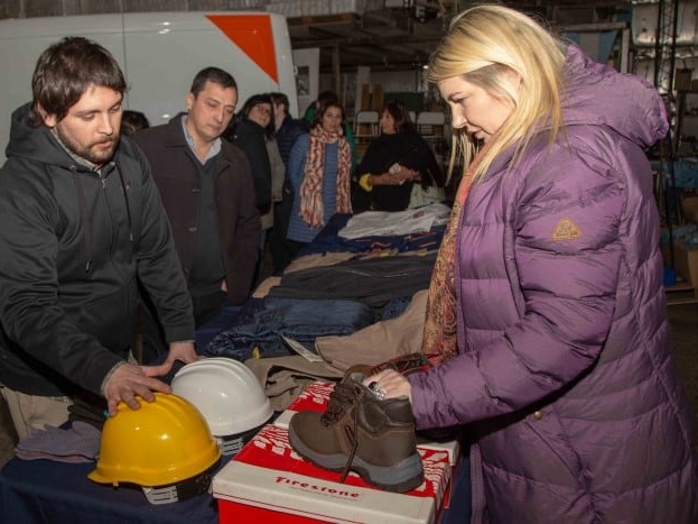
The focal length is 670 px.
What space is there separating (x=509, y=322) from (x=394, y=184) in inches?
189

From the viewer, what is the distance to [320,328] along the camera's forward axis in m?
2.48

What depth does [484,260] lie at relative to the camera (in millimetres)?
1311

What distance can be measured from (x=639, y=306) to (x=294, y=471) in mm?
779

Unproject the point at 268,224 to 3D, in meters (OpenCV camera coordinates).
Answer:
(-0.68, -0.31, 5.69)

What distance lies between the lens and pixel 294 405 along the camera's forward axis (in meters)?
1.75

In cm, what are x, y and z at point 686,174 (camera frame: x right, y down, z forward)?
(429, -111, 860)

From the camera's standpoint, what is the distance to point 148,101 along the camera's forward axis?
20.8 ft

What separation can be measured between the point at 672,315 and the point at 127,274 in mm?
5031

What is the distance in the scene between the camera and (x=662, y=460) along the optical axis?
143cm

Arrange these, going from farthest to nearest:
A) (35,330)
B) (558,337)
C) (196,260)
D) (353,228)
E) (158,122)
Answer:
(158,122) > (353,228) > (196,260) > (35,330) > (558,337)

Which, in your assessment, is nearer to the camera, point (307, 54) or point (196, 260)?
point (196, 260)

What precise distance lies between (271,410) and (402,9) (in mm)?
9582

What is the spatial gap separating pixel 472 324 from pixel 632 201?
1.27ft

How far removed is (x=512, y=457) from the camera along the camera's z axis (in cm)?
145

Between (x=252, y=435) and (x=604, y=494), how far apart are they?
2.95ft

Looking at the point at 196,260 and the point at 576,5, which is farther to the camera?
the point at 576,5

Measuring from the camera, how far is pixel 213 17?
6250 millimetres

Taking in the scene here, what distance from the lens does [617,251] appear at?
4.00ft

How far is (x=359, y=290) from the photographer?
2963 mm

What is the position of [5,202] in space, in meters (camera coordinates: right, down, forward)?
(-0.92, -0.16, 1.79)

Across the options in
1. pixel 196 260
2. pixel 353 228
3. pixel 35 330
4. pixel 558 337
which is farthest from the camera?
pixel 353 228

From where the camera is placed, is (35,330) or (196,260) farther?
(196,260)
